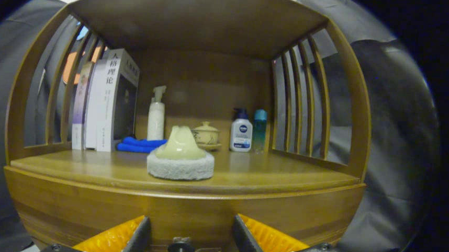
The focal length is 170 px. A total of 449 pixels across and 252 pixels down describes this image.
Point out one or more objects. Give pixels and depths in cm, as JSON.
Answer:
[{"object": "countertop", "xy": [267, 174], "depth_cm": 19.7}, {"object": "blue cloth", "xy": [139, 143], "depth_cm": 31.5}]

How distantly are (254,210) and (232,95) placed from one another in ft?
1.41

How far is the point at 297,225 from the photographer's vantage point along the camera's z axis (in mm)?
144

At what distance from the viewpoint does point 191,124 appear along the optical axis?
48.4 centimetres

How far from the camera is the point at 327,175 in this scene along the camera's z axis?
205 millimetres

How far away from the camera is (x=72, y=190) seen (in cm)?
9.5

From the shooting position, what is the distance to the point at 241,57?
1.771 feet

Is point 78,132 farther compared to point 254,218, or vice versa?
point 78,132

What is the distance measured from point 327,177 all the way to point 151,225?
0.22 m

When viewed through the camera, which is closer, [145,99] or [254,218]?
[254,218]

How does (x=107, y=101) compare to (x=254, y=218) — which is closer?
(x=254, y=218)

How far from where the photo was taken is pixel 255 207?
0.438 feet

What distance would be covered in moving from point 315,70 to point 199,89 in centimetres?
33.9

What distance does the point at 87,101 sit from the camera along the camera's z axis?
0.28 metres

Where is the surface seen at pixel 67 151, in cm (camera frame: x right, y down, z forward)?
(-30.2, 4.3, 21.9)

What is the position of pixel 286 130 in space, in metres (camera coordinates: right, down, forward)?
(0.168, 0.010, 0.434)

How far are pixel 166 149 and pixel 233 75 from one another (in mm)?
435

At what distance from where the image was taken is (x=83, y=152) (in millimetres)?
234
